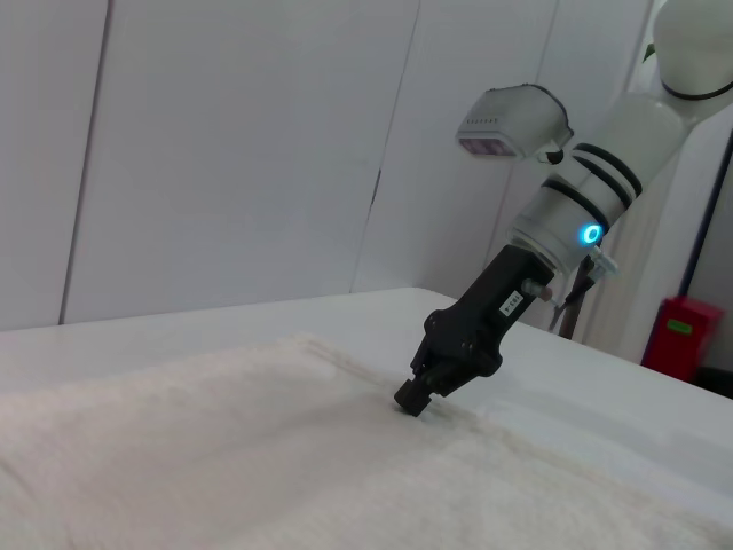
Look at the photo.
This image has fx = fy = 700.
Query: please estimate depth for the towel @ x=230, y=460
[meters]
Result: Roughly 0.410 meters from the viewpoint.
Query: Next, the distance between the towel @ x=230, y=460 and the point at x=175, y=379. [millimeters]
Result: Around 122 millimeters.
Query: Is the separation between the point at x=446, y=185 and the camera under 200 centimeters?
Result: Yes
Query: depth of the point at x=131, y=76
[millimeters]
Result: The camera is 563 millimeters from the point at x=131, y=76.
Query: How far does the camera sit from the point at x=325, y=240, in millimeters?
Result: 837 millimeters from the camera.
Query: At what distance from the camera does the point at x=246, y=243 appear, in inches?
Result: Roughly 28.8 inches from the viewpoint.
